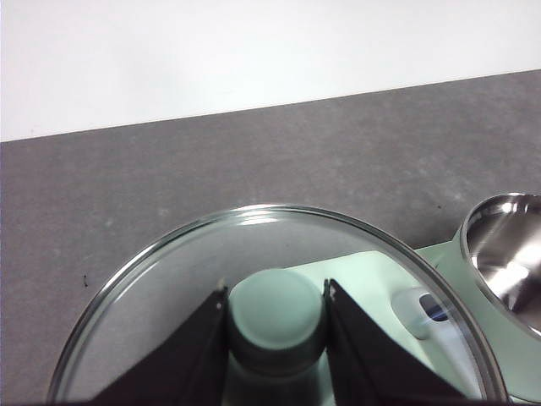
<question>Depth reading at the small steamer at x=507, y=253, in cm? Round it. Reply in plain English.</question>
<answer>The camera sees the small steamer at x=507, y=253 at a depth of 37 cm.</answer>
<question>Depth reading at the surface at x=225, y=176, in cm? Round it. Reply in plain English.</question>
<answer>The camera sees the surface at x=225, y=176 at a depth of 55 cm.</answer>
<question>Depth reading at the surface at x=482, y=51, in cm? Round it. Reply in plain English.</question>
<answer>The camera sees the surface at x=482, y=51 at a depth of 75 cm.</answer>
